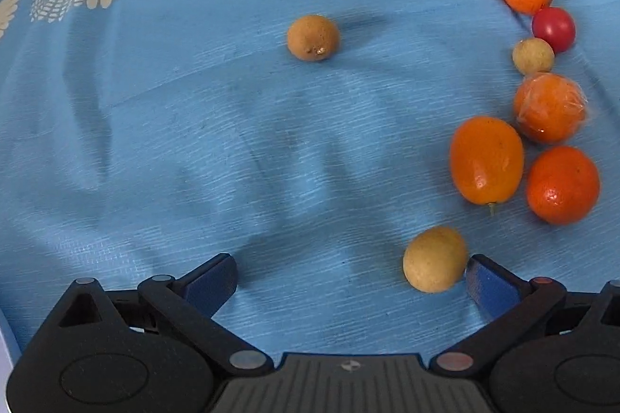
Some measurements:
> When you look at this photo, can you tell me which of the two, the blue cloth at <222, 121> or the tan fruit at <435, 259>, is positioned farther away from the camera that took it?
The blue cloth is further.
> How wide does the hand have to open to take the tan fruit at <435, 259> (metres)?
Approximately 0.027m.
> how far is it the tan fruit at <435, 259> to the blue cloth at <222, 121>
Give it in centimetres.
Somewhere around 12.3cm.
